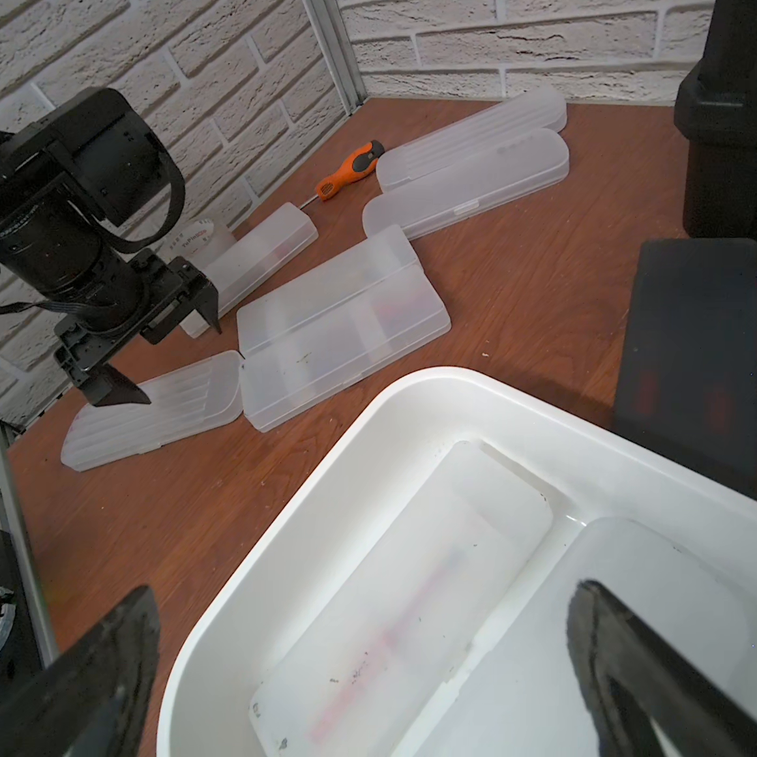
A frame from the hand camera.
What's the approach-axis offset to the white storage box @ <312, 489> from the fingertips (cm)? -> I'd say 13.6 centimeters.
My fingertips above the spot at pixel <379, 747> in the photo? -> Yep.
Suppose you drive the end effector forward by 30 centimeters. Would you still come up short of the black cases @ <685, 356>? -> Nope.
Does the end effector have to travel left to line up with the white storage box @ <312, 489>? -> Yep.
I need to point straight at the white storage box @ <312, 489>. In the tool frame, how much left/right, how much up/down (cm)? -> Shift 3.4 centimeters to the left and 9.1 centimeters down.
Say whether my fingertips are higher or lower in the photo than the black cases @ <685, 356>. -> The fingertips are lower in the photo.
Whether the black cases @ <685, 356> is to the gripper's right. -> Yep.
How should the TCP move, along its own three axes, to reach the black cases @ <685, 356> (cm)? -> The fingertips will meet the black cases @ <685, 356> after a gripper-frame move of 19.6 centimeters to the right, 3.2 centimeters down and 18.4 centimeters forward.
